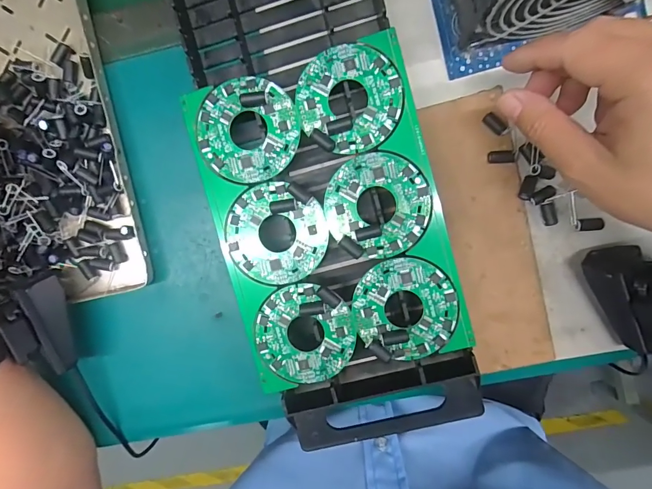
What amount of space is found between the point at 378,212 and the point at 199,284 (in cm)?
15.4

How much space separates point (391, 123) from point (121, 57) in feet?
0.709

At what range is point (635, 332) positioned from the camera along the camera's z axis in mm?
254

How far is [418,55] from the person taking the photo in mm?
277

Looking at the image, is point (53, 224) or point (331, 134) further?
point (53, 224)

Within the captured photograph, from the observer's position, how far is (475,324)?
0.289m

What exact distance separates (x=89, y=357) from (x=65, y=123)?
18.1 cm

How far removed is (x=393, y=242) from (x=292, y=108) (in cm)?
11.2

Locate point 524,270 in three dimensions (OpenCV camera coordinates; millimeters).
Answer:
(146, 19, 280)

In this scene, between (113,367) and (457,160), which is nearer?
(457,160)

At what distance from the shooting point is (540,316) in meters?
0.281

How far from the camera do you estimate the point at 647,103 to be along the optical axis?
16.6cm

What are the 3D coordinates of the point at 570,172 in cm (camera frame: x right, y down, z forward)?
(13.1, -3.9, 20.4)

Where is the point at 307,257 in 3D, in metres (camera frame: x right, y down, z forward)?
(-0.013, 0.009, 0.259)

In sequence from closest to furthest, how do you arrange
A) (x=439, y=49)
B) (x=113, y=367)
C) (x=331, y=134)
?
(x=331, y=134)
(x=439, y=49)
(x=113, y=367)

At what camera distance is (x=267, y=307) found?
26.3 centimetres

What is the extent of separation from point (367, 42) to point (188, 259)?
0.205 meters

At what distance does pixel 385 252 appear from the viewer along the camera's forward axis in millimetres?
254

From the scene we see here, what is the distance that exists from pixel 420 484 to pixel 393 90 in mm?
302

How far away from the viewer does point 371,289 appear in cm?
25.7

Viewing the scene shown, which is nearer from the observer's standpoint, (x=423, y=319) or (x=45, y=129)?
(x=423, y=319)

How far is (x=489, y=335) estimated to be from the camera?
288 millimetres

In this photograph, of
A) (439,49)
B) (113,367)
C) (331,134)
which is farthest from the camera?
(113,367)
